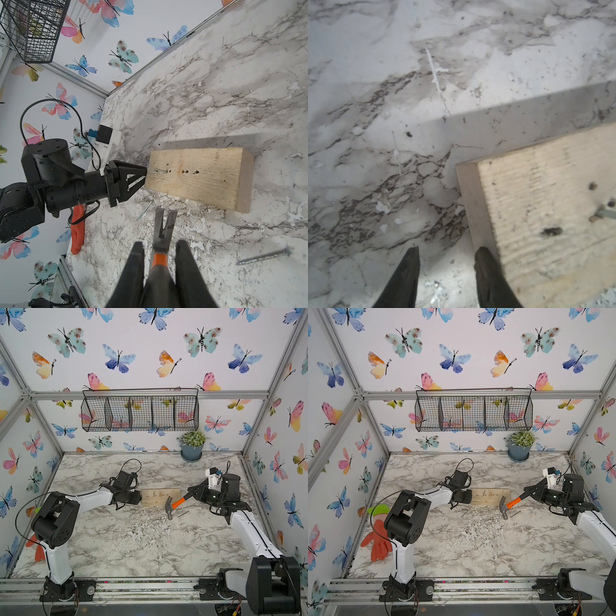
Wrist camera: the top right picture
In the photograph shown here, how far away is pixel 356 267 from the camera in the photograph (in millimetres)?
96

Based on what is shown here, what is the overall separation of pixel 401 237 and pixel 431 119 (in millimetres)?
73

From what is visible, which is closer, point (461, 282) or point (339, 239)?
point (339, 239)

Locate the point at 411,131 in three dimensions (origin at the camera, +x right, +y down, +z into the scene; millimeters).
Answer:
(-33, -13, 111)

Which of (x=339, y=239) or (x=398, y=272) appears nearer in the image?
(x=398, y=272)

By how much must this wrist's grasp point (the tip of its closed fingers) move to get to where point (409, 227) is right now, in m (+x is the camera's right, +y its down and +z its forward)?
(-0.024, -0.008, 0.013)

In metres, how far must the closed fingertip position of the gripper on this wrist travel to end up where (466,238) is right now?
0.03

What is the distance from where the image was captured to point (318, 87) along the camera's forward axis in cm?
9.6

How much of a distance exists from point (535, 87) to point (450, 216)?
0.11 meters

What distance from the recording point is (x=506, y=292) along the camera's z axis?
0.218 ft

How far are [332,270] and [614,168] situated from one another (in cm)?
17.5

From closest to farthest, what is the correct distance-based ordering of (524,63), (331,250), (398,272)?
(398,272) → (331,250) → (524,63)

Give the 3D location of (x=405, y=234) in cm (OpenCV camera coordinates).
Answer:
(-3.6, 4.8, 10.6)

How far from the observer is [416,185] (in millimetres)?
110

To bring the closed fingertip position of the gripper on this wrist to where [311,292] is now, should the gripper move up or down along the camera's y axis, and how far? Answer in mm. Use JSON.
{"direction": "down", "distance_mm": 21}

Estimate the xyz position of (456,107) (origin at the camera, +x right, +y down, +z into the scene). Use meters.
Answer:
(-0.004, -0.030, 0.122)

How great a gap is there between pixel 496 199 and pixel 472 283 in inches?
2.79

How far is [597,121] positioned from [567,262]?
0.12 m

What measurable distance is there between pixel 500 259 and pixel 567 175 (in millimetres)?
56

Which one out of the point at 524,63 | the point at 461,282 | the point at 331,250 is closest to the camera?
the point at 331,250

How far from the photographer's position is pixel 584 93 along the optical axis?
0.514ft

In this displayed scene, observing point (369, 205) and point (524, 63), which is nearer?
point (369, 205)

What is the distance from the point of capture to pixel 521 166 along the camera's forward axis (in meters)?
0.09

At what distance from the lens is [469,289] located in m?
0.12

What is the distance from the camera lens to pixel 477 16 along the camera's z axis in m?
0.13

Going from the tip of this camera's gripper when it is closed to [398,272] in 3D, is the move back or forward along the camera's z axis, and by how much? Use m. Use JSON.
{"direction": "back", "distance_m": 0.023}

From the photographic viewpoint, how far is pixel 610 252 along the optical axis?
105 mm
